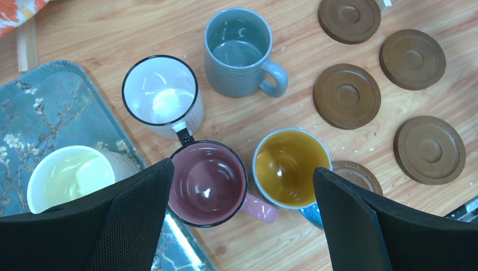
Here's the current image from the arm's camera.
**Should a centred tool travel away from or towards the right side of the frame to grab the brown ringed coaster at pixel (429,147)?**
towards

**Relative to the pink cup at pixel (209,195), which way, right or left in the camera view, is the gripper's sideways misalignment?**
right

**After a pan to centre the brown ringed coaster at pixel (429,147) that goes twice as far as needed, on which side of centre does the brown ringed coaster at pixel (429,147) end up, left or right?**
left

